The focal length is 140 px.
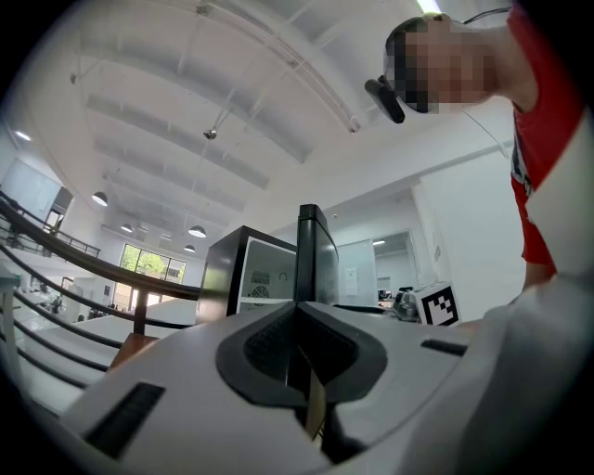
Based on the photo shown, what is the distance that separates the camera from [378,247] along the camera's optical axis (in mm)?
3508

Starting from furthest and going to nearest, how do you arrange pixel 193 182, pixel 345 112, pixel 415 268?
1. pixel 193 182
2. pixel 415 268
3. pixel 345 112

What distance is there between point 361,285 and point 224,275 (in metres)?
3.56

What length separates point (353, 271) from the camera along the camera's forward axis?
3.46m

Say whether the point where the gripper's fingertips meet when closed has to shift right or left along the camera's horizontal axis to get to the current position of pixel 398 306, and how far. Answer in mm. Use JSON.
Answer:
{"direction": "right", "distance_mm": 166}

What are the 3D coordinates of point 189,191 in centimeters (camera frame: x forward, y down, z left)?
(369.9, -139.6, 338.0)

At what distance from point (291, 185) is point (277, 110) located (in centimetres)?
147.8

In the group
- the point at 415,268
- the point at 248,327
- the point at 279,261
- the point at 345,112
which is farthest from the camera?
the point at 415,268

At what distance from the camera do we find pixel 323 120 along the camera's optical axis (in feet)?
6.59

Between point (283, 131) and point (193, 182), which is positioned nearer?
point (283, 131)

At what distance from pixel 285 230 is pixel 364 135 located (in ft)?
7.43

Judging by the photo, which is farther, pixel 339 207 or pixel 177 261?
pixel 177 261

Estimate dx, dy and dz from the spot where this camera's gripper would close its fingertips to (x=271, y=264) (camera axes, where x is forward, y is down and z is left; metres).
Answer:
(0.465, 0.070, 0.114)

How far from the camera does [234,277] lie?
11.48 inches

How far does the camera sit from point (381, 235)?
3.18 meters

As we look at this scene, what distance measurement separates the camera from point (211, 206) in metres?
4.42

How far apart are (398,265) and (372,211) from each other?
1.59 metres

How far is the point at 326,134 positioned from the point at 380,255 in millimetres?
3326

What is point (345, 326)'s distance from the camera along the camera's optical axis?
6.7cm

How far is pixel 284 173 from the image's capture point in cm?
334.3

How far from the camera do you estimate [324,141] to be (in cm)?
244.7

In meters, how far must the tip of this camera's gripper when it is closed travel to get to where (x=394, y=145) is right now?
2.22

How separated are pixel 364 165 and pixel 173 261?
23.447 feet

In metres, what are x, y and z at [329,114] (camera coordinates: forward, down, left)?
(1.893, -2.040, -0.542)

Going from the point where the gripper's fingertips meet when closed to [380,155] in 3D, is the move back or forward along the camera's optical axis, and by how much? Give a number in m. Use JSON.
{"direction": "forward", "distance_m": 1.464}

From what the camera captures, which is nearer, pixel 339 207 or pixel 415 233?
pixel 339 207

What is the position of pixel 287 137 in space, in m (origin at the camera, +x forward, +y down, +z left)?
(2.446, -1.944, 0.188)
